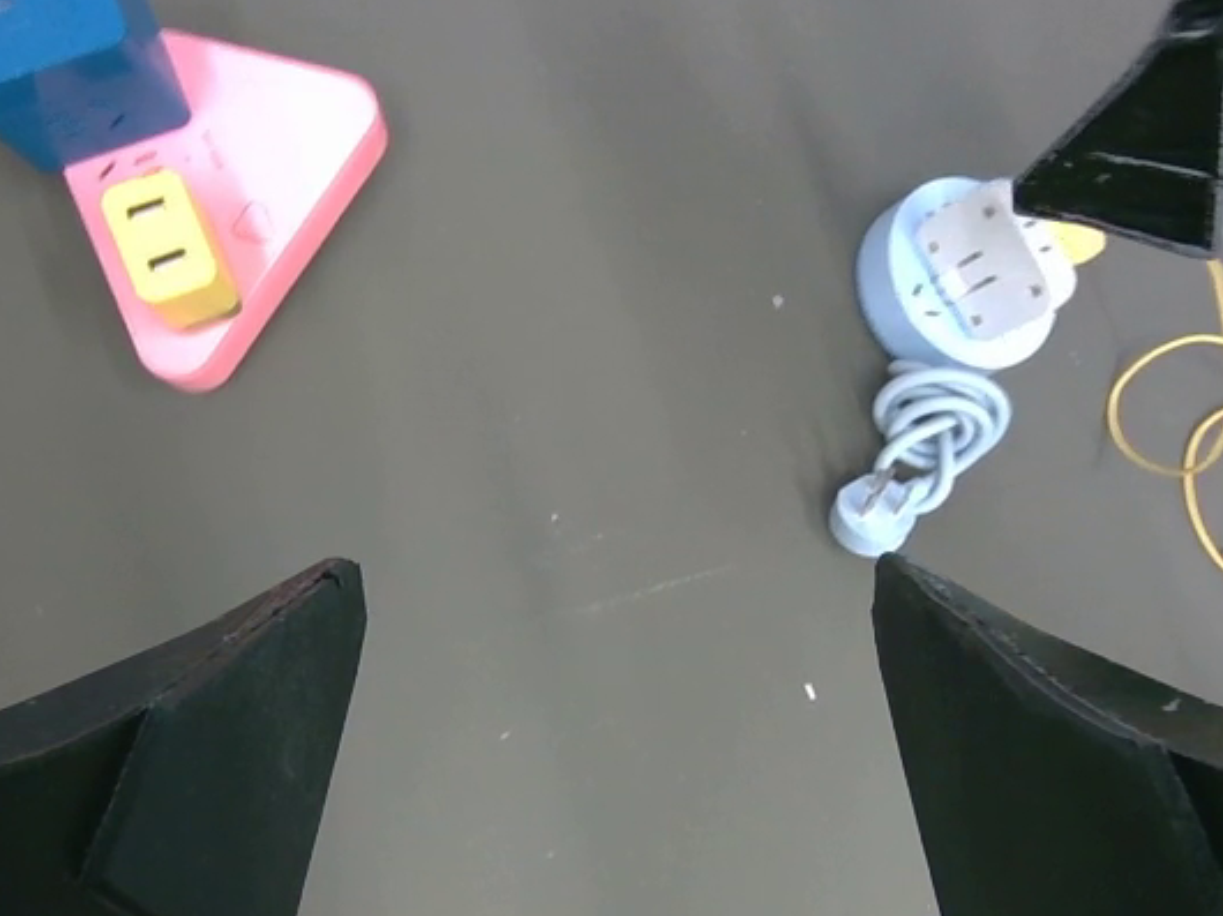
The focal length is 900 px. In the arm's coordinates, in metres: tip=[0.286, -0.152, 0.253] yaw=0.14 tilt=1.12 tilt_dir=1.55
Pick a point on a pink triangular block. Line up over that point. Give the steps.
Pink triangular block: pixel (287, 151)
Spot straight below the gripper: (441, 634)
Error right in the picture ~ -0.073 m
Error up in the picture ~ 0.179 m
Picture right, in the arm's axes = (cos(yaw), sin(yaw)) = (cos(0.14), sin(0.14)) = (0.990, 0.140)
Picture up, in the arm's axes = (-sin(yaw), cos(yaw)) = (-0.140, 0.990)
Move = error right * picture right + error up * picture up = -0.073 * (0.990, 0.140) + 0.179 * (-0.140, 0.990) = (-0.097, 0.167) m
Target = tip + move = (0.286, -0.152) + (-0.097, 0.167) = (0.189, 0.015) m
Distance to move = sqrt((-0.097)**2 + 0.167**2) = 0.193 m
Lined up before moving (within 0.02 m)? 0.193 >= 0.02, so no
